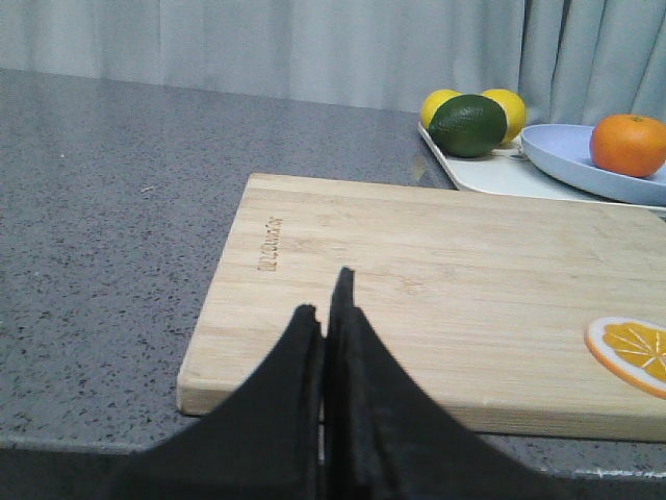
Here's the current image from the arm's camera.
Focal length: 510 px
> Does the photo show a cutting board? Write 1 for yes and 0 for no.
1
